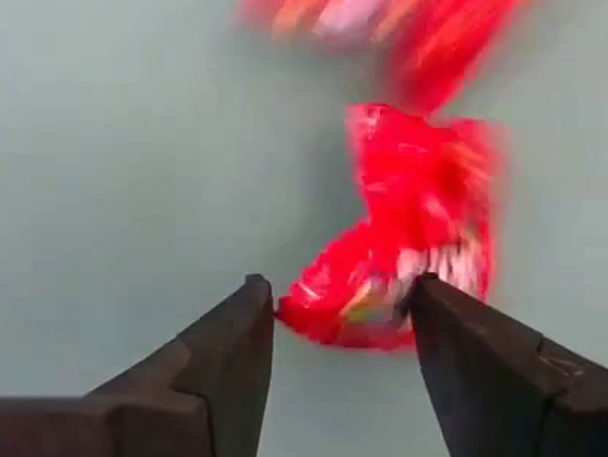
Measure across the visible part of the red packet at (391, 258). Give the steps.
True size ≈ 5.6 cm
Edge pixels: (375, 349), (416, 118)
Apparent size = sqrt((416 - 375)^2 + (349 - 118)^2) = 235 px
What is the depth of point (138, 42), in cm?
12.5
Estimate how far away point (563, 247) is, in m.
0.166
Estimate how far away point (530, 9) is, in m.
0.166
